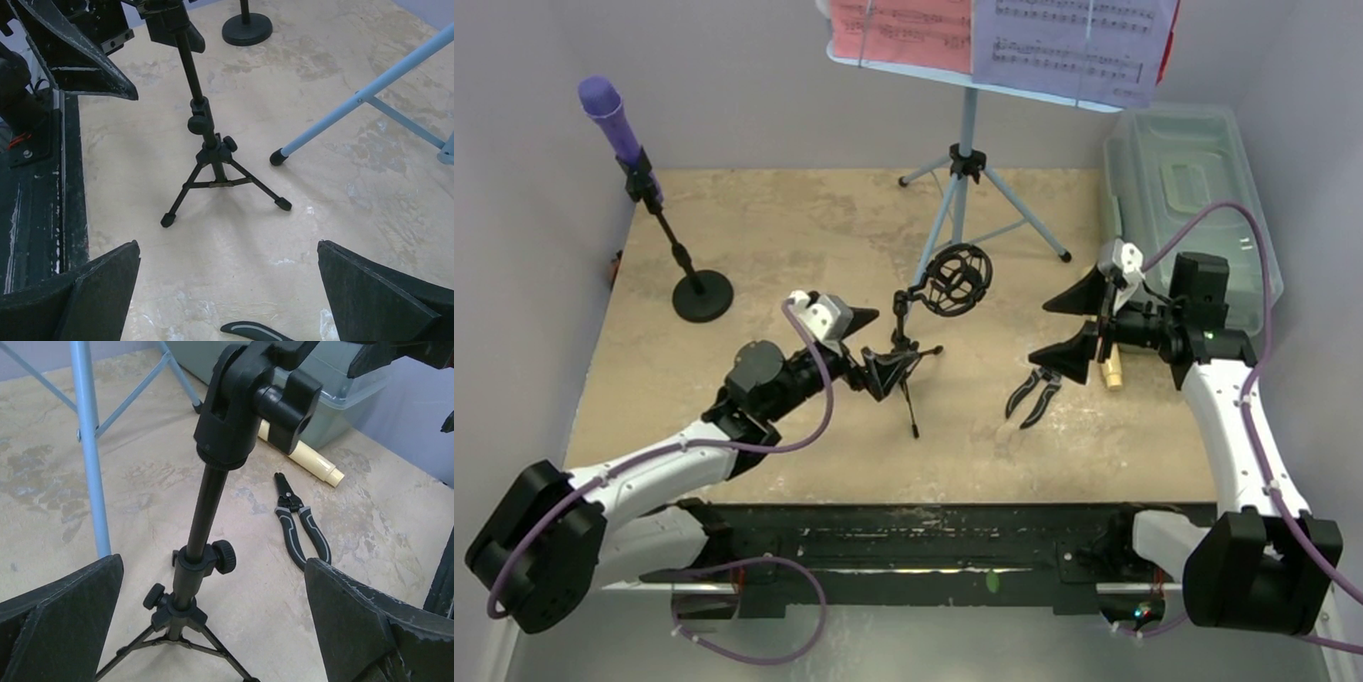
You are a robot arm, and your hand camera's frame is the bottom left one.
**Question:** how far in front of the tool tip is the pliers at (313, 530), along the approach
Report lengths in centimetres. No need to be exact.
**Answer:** 19 centimetres

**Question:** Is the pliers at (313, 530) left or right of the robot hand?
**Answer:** right

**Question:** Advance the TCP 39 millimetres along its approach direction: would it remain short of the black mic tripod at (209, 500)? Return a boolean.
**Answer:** false

